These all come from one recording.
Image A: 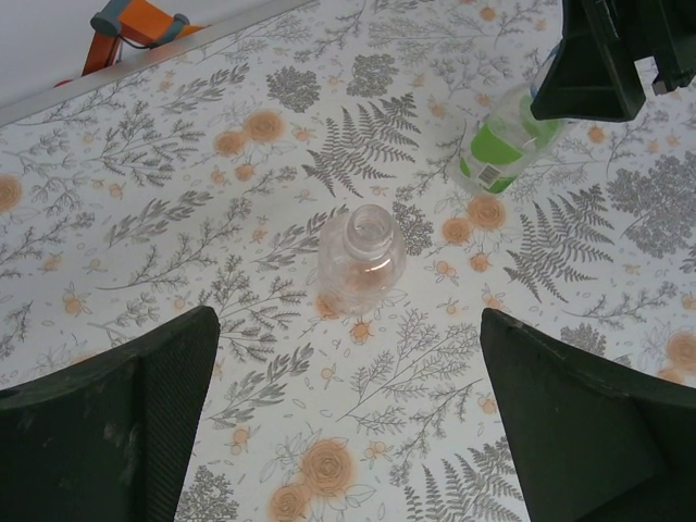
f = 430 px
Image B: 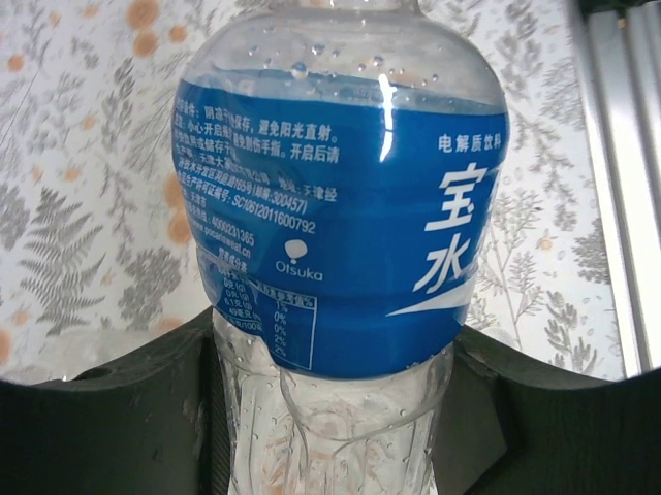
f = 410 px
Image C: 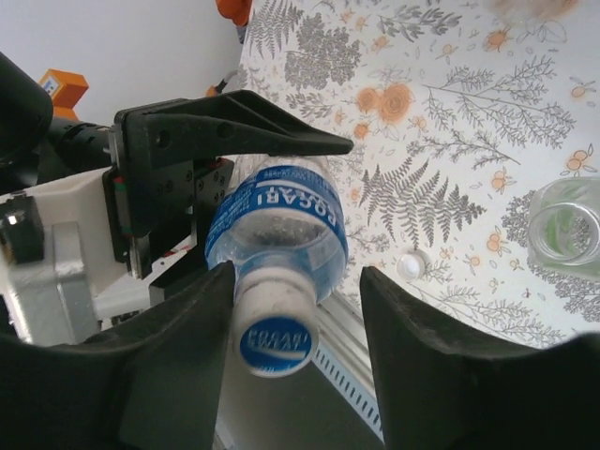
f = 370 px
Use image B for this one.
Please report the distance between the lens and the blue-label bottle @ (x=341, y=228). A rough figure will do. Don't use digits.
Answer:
six centimetres
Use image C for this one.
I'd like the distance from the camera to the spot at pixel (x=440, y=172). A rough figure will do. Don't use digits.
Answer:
thirty-nine centimetres
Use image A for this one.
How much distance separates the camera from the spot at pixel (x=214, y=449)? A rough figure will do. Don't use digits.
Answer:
thirty-six centimetres
